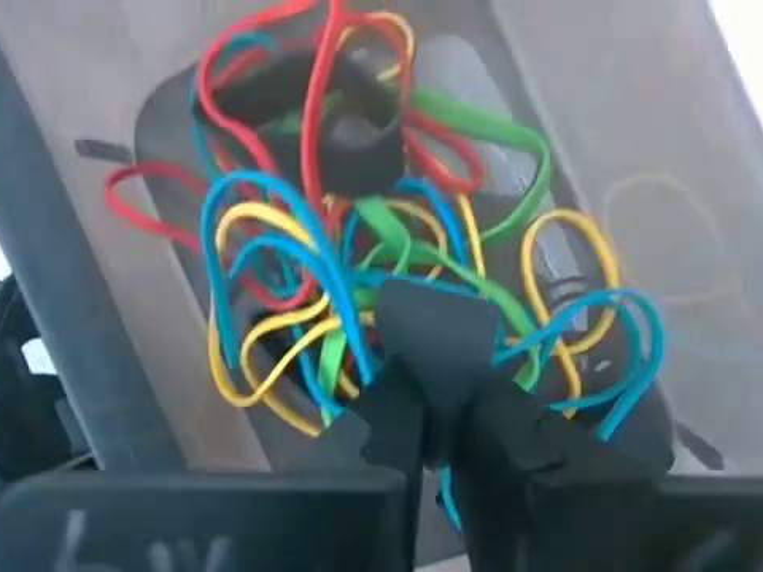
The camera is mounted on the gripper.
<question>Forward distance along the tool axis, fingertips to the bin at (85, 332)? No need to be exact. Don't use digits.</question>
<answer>Sixty-one millimetres.</answer>
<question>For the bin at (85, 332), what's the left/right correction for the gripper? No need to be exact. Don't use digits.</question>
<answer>Left one hundred twelve millimetres.</answer>
